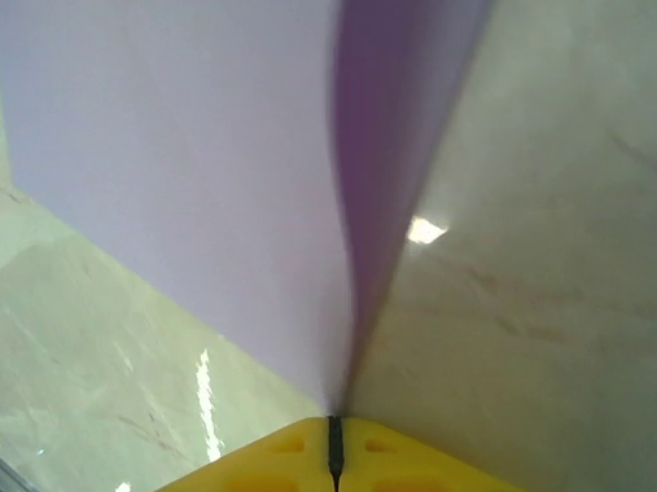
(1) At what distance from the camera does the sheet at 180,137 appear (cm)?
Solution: approximately 8.7 cm
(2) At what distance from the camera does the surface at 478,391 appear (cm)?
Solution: approximately 7.3 cm
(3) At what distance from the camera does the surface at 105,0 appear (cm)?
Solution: approximately 8.4 cm
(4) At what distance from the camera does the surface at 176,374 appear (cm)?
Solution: approximately 11.8 cm
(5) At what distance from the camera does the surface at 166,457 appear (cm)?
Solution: approximately 13.9 cm
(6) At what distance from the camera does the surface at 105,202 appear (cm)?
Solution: approximately 10.7 cm
